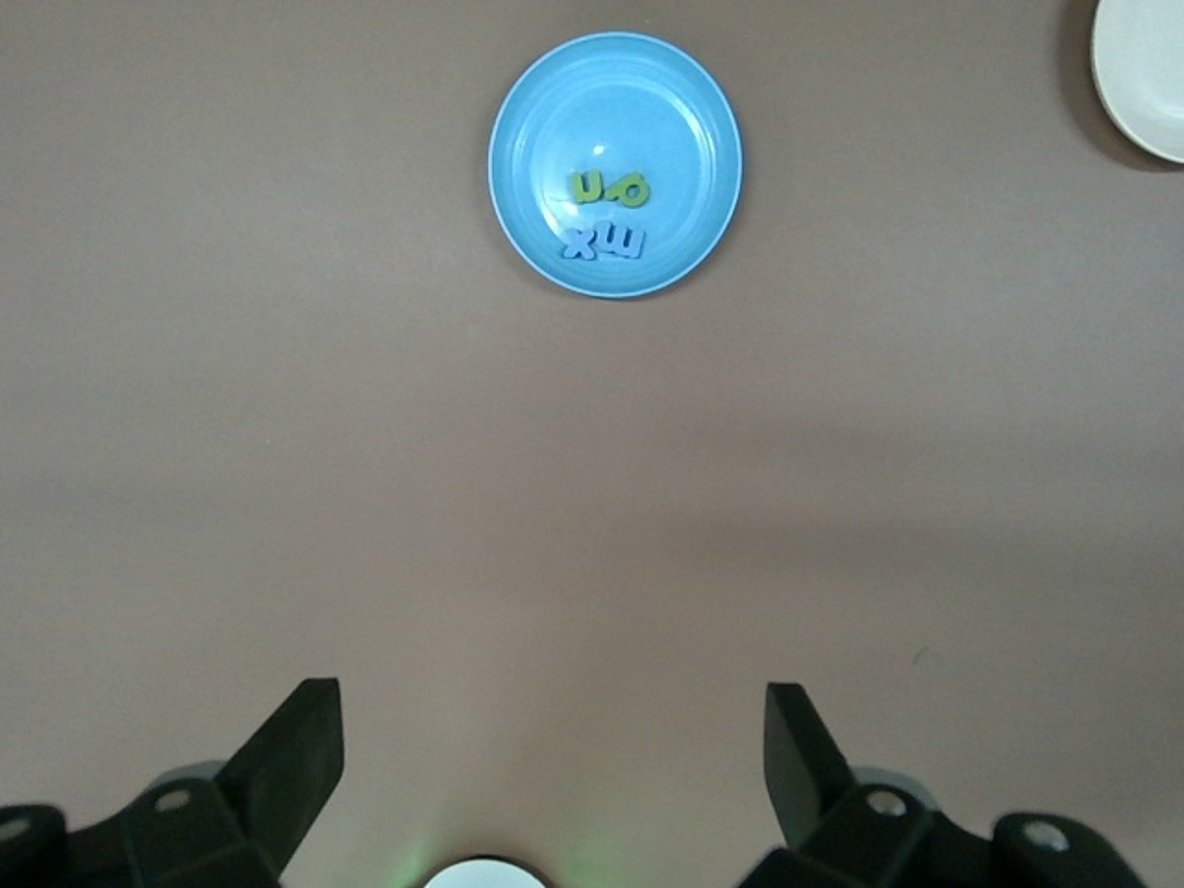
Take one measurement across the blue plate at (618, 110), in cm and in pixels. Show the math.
True span ~ 19.8 cm
Opposite edges: (489, 164), (740, 164)
Span in the image = 740 - 489 = 251 px
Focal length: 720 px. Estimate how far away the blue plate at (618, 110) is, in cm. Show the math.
Distance = focal length * true span / span in the image = 720 * 19.8 / 251 = 56.8 cm
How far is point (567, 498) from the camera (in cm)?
63.8
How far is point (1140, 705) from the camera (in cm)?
66.5
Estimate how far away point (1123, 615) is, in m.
0.649
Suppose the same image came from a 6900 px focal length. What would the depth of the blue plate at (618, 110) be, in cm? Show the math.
Distance = focal length * true span / span in the image = 6900 * 19.8 / 251 = 544.3 cm
